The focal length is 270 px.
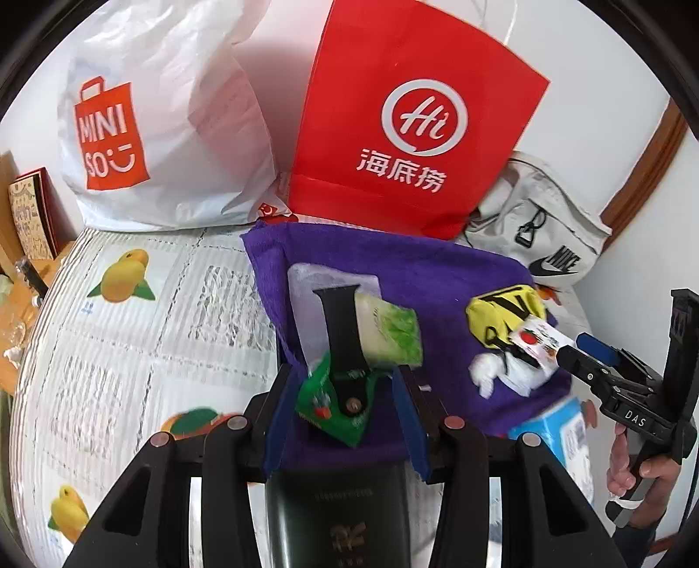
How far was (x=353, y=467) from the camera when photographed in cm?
12.3

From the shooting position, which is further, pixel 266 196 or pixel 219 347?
pixel 266 196

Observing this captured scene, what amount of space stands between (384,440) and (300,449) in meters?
0.07

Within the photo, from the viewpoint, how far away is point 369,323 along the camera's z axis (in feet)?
0.65

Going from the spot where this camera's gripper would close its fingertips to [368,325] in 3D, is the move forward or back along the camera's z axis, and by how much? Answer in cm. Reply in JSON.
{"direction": "forward", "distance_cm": 6.6}

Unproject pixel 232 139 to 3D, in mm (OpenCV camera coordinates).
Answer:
(-94, -137, 179)

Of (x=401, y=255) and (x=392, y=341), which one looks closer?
(x=392, y=341)

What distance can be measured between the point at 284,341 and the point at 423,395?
0.11m

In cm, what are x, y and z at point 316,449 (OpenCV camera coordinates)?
(-1.9, 9.5, 15.6)

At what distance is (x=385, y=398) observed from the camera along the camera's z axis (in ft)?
0.67

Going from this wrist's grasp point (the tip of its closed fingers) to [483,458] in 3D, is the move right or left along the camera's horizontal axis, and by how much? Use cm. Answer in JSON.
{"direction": "right", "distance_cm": 3.9}

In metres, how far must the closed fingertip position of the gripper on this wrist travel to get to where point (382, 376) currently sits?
0.09

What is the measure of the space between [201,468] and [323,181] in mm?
278

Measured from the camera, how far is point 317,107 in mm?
199

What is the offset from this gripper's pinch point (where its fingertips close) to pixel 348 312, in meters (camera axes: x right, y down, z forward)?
(0.003, -0.029, 0.050)

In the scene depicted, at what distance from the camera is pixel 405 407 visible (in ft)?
0.32

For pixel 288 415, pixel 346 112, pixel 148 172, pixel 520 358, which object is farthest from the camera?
pixel 520 358

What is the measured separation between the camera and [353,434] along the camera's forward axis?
17.2 cm

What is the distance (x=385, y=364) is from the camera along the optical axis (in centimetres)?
19.3

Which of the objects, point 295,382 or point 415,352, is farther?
point 415,352

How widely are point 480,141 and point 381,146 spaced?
106 millimetres

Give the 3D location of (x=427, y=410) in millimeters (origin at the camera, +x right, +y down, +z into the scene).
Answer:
(28, 37, 84)

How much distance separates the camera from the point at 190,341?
19.0cm

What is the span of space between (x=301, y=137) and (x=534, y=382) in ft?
1.16

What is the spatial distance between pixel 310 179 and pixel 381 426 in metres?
0.25

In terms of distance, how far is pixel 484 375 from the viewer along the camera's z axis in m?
0.23

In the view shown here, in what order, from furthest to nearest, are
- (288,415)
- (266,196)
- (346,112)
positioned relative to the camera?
(266,196) → (346,112) → (288,415)
